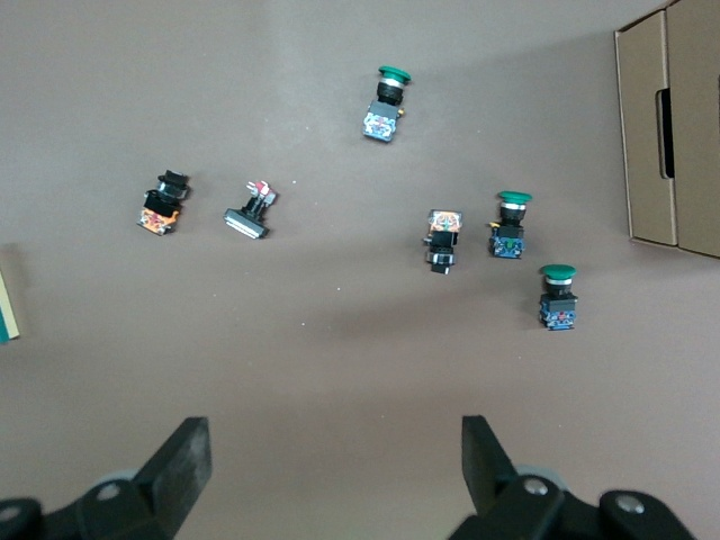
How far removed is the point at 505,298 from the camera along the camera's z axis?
1.850 feet

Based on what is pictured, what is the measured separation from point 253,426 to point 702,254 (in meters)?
0.57

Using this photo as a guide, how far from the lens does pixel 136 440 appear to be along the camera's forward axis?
0.62 m

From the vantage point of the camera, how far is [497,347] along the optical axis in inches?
22.76

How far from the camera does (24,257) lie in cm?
56.8

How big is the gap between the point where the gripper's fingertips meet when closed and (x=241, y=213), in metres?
0.40

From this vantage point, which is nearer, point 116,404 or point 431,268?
point 431,268

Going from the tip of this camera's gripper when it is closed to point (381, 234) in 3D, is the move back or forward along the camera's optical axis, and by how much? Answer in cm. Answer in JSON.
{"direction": "forward", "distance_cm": 38.7}

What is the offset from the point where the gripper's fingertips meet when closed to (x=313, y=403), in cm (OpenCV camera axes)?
(-5.8, 12.3, 44.0)

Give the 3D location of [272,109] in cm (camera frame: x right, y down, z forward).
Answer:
(-10.8, -19.5, 52.2)

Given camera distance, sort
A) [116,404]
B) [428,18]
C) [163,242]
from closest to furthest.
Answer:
[428,18] → [163,242] → [116,404]

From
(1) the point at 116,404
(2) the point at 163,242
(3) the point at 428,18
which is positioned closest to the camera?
(3) the point at 428,18

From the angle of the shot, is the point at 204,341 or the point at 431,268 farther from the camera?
the point at 204,341

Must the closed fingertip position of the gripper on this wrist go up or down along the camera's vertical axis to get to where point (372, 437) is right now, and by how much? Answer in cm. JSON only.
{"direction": "down", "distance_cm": 17.3}

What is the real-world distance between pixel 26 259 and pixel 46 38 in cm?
27.5

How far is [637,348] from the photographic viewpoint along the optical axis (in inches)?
22.55

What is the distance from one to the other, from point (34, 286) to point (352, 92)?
19.32 inches

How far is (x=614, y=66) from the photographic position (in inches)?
19.72

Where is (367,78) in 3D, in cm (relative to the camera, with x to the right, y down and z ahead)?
(0.5, -22.8, 51.2)

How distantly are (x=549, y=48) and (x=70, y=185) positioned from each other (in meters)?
0.61

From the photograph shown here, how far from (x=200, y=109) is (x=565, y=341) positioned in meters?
0.55

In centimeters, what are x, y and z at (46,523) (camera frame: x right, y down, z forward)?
(-7.5, 6.0, 10.3)

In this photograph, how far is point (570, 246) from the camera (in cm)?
54.7

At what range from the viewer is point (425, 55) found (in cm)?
50.5

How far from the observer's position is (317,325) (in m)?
0.58

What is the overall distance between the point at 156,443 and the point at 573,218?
64.7cm

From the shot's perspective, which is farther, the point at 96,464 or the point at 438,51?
the point at 96,464
